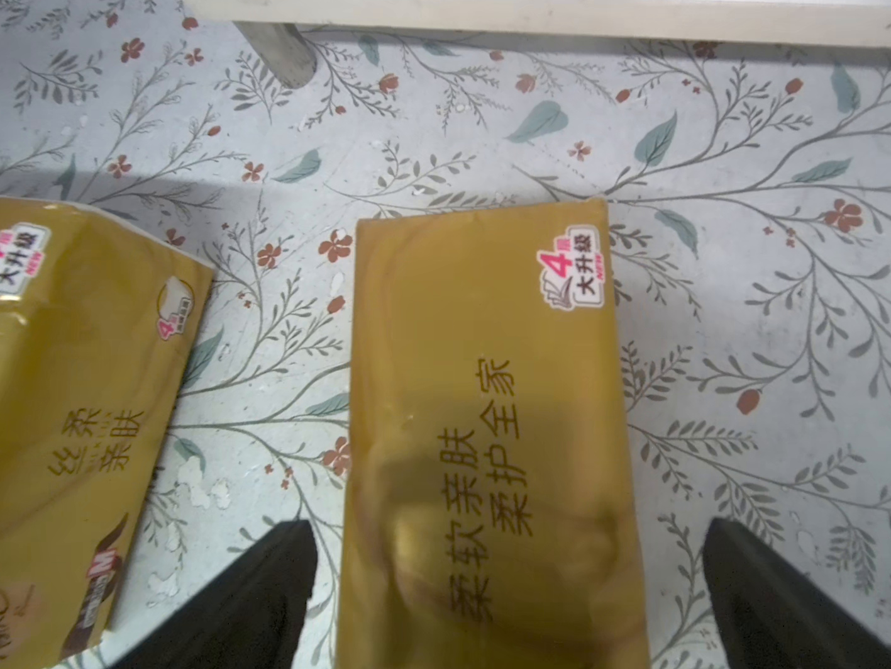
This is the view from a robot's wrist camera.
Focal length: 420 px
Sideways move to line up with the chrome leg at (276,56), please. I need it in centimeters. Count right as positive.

-13

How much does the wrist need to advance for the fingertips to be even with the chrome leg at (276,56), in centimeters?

20

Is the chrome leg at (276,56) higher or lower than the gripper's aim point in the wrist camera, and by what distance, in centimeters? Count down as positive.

-10

